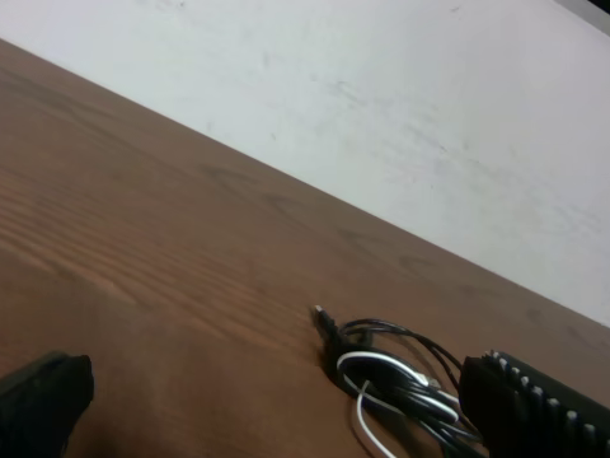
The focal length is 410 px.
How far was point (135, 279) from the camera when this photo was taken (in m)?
0.31

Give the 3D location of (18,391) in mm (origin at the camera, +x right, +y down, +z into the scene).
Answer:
(-50, 28, 68)

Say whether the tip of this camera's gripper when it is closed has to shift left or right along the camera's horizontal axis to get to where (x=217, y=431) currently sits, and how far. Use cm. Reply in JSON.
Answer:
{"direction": "left", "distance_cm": 4.7}

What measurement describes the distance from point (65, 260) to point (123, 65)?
343 millimetres

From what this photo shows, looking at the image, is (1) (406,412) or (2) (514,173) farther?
(2) (514,173)

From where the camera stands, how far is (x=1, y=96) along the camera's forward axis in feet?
1.35

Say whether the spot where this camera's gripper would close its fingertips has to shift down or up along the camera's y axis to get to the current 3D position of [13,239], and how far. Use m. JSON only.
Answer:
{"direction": "up", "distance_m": 0.026}

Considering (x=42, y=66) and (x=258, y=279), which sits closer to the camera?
(x=258, y=279)

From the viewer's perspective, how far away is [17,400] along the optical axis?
0.216ft

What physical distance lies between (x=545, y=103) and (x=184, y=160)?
48.7cm

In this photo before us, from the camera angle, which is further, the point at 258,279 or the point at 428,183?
the point at 428,183

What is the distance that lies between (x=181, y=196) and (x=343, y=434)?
0.28 m

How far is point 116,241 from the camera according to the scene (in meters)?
0.34

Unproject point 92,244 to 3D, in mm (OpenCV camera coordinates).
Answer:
(-170, 13, 318)

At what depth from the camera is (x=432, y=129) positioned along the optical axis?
1.915 ft

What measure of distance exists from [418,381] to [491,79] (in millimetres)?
437

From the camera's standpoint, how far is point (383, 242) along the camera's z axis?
0.59 meters

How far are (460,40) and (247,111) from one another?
0.29 m

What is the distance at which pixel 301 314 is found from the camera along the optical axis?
0.38 m

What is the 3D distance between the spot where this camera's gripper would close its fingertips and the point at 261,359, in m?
0.23

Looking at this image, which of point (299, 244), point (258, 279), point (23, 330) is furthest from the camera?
point (299, 244)

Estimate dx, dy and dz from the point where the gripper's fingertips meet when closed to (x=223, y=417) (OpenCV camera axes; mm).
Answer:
(-46, 87, 165)

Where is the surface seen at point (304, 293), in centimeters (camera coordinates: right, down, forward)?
(-0.1, 6.3, 40.7)

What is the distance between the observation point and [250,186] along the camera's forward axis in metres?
0.53

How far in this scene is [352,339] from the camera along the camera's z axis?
0.38 m

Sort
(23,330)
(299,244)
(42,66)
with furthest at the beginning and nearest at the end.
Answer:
(42,66)
(299,244)
(23,330)

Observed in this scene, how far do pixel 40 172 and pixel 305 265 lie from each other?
27.1cm
